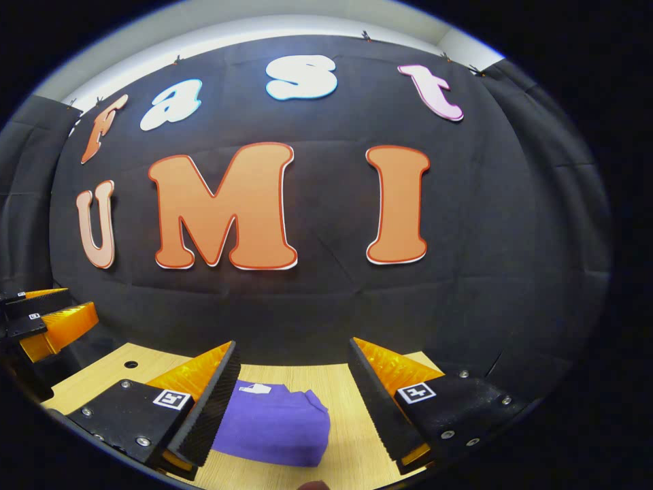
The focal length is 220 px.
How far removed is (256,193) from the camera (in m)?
0.411

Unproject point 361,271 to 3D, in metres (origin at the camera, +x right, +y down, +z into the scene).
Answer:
(0.082, 0.069, 0.494)

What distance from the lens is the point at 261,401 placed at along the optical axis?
0.388 meters

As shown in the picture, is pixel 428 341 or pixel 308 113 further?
pixel 428 341

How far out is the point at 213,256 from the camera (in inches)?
17.06

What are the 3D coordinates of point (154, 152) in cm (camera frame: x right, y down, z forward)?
(-39.8, -26.5, 36.1)

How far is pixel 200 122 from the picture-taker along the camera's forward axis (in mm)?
366

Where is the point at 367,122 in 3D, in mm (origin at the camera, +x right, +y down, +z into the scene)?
(104, -303, 410)

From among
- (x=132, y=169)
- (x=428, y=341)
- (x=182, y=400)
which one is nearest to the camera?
(x=182, y=400)

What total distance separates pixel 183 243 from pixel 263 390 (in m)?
0.471

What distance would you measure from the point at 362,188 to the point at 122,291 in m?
0.744

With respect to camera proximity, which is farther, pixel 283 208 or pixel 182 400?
pixel 283 208

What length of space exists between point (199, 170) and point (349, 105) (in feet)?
1.217

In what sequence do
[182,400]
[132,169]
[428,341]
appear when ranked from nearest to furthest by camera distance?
[182,400] → [132,169] → [428,341]

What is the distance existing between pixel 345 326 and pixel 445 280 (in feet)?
1.022

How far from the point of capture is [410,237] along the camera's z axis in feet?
1.588

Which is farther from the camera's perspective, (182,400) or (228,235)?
(228,235)

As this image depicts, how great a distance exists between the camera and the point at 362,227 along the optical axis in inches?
18.21

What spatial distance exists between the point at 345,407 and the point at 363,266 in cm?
40.0

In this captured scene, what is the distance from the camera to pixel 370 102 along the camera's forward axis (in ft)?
1.314

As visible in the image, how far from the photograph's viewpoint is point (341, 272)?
0.488m

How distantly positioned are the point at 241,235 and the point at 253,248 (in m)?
0.041

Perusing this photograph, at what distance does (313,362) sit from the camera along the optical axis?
1.924 ft
